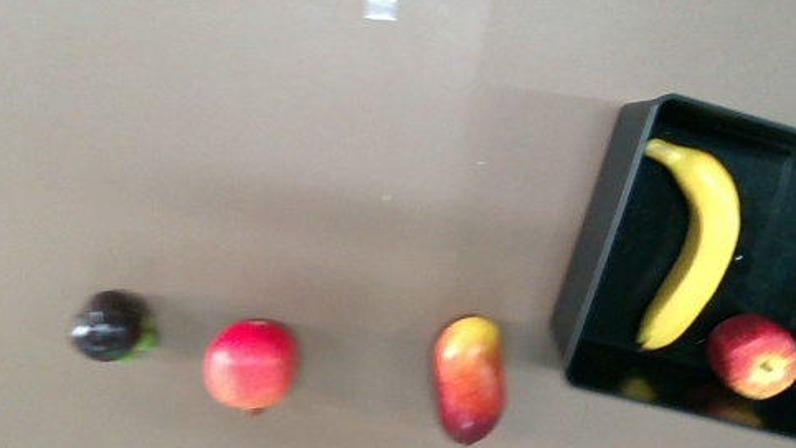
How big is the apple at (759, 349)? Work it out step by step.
True span ~ 6.9 cm
Opposite edges: (725, 384), (781, 328)
Span in pixels = sqrt((781 - 725)**2 + (384 - 328)**2) = 79 px
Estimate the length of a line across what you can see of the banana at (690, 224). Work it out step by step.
True span ~ 16.0 cm
Opposite edges: (686, 329), (693, 149)
Span in pixels = sqrt((693 - 686)**2 + (329 - 149)**2) = 180 px
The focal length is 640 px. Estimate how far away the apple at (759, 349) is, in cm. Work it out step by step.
Depth = focal length * true span / span in pixels = 640 * 6.9 / 79 = 55.9 cm
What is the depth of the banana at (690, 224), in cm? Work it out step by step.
Depth = focal length * true span / span in pixels = 640 * 16.0 / 180 = 56.9 cm
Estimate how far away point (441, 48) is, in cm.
54.7
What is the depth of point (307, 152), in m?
0.568
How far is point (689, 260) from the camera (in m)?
0.560
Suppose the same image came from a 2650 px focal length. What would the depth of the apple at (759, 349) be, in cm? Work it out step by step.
Depth = focal length * true span / span in pixels = 2650 * 6.9 / 79 = 231.5 cm
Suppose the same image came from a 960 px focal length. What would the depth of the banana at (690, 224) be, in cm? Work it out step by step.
Depth = focal length * true span / span in pixels = 960 * 16.0 / 180 = 85.3 cm
